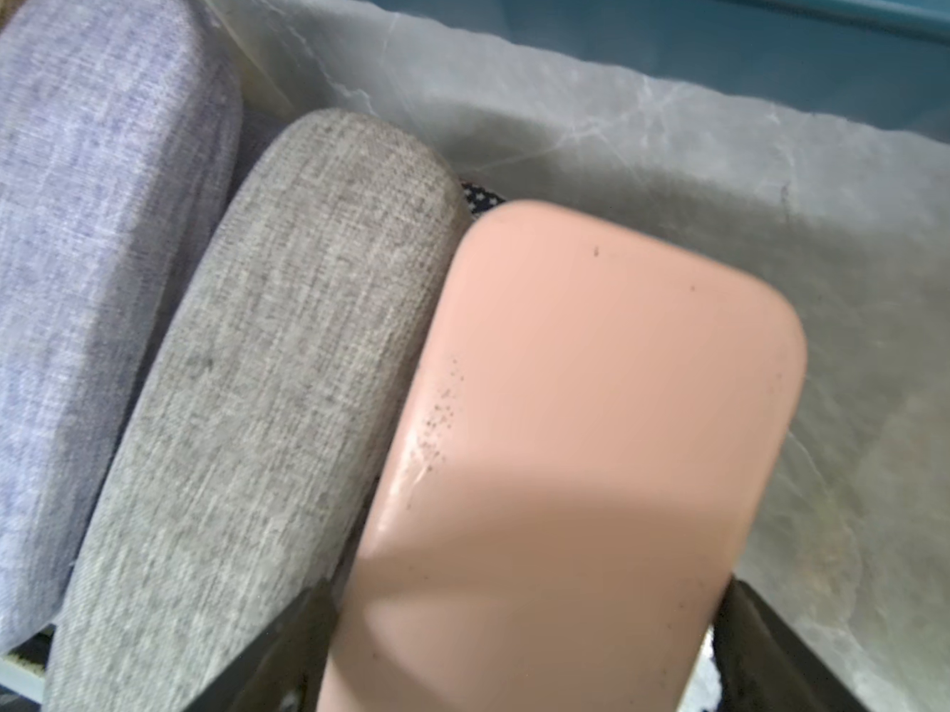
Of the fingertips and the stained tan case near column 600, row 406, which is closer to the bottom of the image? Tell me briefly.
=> The fingertips are closer to the bottom edge than the stained tan case near column 600, row 406.
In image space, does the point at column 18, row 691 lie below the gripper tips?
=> Yes.
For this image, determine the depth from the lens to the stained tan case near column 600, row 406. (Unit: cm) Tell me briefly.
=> About 8.9 cm.
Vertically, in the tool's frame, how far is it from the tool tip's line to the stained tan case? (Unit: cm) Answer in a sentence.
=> Moving 3.8 cm up aligns it.
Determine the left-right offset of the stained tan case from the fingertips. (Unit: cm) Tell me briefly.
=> Looks like 1.6 cm to the right.
